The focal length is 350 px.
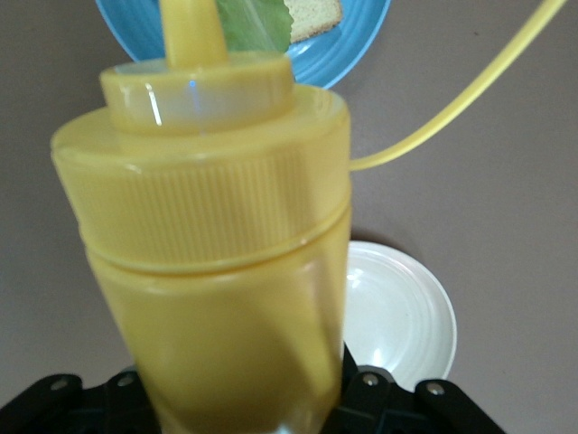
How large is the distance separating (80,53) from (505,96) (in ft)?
1.067

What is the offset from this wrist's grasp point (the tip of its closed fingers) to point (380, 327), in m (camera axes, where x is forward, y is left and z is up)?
(0.157, -0.093, -0.041)

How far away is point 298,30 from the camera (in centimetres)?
24.1

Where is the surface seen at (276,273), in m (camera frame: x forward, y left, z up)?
(0.075, 0.003, -0.012)

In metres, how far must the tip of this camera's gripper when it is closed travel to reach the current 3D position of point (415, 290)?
0.185

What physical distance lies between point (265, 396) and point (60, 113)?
0.268 metres

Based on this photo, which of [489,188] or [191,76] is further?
[489,188]

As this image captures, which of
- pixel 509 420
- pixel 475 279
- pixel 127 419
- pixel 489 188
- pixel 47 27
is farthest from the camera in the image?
pixel 509 420

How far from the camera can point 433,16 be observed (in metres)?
0.259

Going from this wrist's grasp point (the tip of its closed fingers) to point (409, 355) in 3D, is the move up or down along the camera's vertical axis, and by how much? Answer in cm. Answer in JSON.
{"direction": "down", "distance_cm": 6.9}

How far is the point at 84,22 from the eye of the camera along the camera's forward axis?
0.801 ft

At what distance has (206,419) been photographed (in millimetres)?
90

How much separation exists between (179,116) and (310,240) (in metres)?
0.039

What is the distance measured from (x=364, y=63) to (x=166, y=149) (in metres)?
0.239

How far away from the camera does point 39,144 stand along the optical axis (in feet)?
0.863

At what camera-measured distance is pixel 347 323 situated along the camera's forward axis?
0.317 metres

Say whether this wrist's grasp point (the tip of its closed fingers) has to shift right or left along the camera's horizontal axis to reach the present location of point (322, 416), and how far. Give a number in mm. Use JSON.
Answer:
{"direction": "right", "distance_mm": 20}

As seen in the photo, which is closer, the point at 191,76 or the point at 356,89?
the point at 191,76

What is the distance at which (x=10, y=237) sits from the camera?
28.0 cm

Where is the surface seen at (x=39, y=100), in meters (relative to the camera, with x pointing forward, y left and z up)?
(0.255, 0.186, 0.087)

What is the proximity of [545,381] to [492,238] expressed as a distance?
0.579 feet

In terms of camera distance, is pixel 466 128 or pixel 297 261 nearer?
pixel 297 261

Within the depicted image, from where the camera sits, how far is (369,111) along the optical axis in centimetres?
27.4

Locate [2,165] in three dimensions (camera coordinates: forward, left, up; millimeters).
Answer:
(265, 221, 40)

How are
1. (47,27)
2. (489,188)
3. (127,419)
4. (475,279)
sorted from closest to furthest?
(127,419) → (47,27) → (489,188) → (475,279)

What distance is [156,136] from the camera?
6.9 centimetres

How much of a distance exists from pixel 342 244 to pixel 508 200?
259 millimetres
